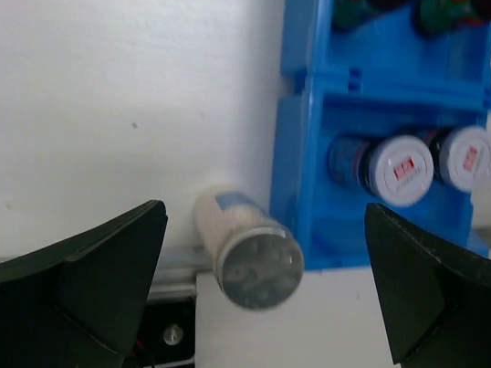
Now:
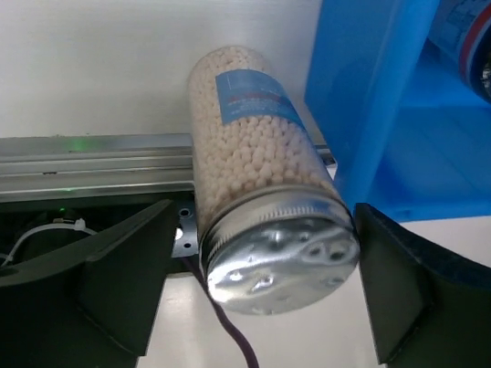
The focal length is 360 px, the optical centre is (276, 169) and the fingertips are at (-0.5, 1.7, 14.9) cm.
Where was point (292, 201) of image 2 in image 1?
[262, 228]
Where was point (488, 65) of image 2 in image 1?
[366, 176]
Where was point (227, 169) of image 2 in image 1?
[227, 225]
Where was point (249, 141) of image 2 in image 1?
[237, 213]
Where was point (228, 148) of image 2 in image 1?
[227, 218]
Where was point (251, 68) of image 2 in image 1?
[235, 190]
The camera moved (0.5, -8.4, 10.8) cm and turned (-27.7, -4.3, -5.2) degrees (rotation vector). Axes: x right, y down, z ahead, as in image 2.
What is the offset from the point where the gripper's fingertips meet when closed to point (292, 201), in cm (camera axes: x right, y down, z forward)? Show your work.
In image 1: (262, 228)
Lens distortion: small
Without the rotation = (262, 228) rotated by (27.7, 4.3, 5.2) degrees = (292, 49)
Disparity in y = 49 − 201 = -152 px
Pixels from centre = 49 − 169 = -120 px
Depth = (focal length × move down − pixels from centre × move ahead) / disparity = (360 × (-8.4) − (-120) × 10.8) / (-152) = (-3024 − (-1296)) / (-152) = -1728 / (-152) = 11.4 cm
Right of the camera = (x − centre x) × depth / focal length = (292 − 276) × 11.4 / 360 = 0.5 cm
Down from the camera = (y − centre y) × depth / focal length = (201 − 169) × 11.4 / 360 = 1.0 cm
Offset = (right, down, depth) − fingertips = (0.5, 1.0, 11.4) − (-0.5, 1.7, 14.9) = (1.0, -0.7, -3.5) cm
If I closed now, would that point be between the fingertips? no
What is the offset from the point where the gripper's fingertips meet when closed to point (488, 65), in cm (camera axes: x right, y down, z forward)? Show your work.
In image 1: (366, 176)
Lens distortion: small
Without the rotation = (366, 176) rotated by (27.7, 4.3, 5.2) degrees = (415, -2)
Disparity in x = 415 − 488 = -73 px
Pixels from centre = 415 − 276 = 139 px
Depth = (focal length × move right − pixels from centre × move ahead) / disparity = (360 × 0.5 − 139 × 10.8) / (-73) = (180 − 1501.2) / (-73) = -1321.2 / (-73) = 18.1 cm
Right of the camera ≈ 10.8 cm
Down from the camera ≈ -5.3 cm
Offset = (right, down, depth) − fingertips = (10.8, -5.3, 18.1) − (-0.5, 1.7, 14.9) = (11.3, -7.0, 3.2) cm
If I closed now, would that point be between the fingertips? no
